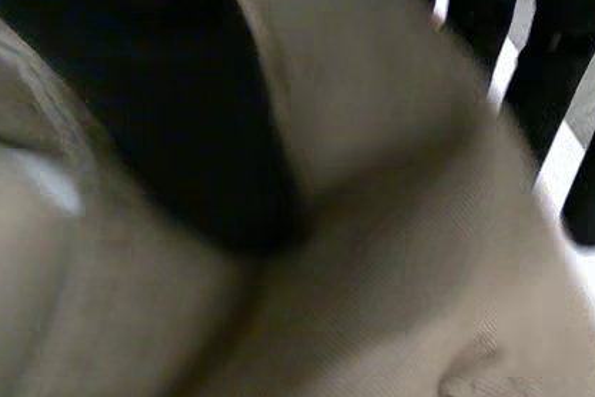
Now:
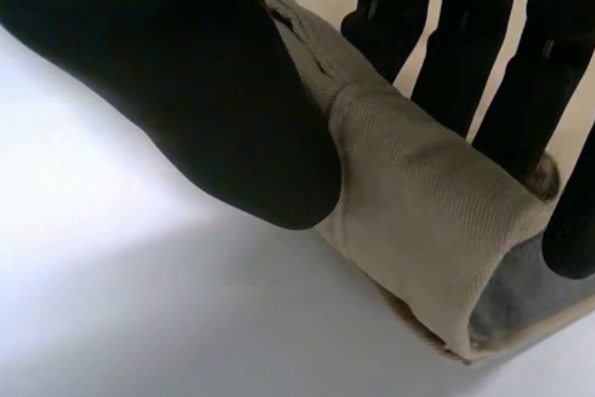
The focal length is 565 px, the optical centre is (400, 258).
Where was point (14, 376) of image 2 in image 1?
out of view
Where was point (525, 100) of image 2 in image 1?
moved
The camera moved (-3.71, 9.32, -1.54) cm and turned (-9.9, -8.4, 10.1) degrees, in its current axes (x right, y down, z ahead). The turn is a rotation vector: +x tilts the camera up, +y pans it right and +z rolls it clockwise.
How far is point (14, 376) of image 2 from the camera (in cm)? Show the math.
Same point in image 1: out of view, so can't triangulate
Depth by eye ≈ 12.2 cm
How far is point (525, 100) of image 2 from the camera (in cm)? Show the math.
Same point in image 1: it moved, so can't triangulate
Depth by eye ≈ 13.5 cm
